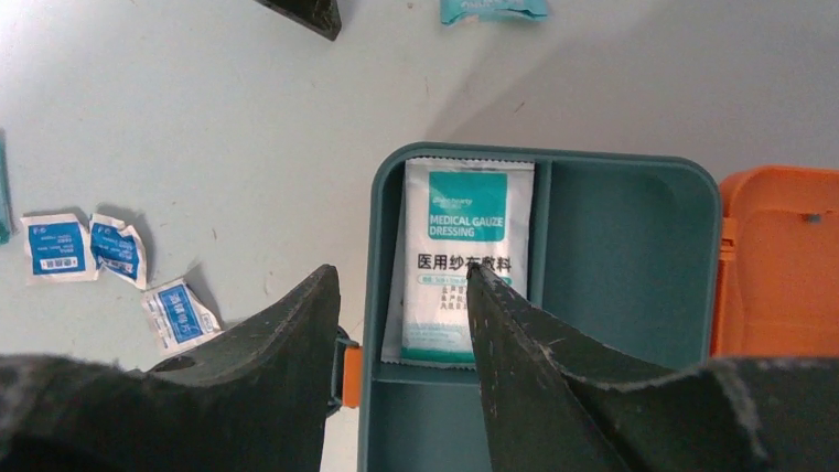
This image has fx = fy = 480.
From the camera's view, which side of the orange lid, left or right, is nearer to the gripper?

Left

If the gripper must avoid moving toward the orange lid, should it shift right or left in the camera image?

Left

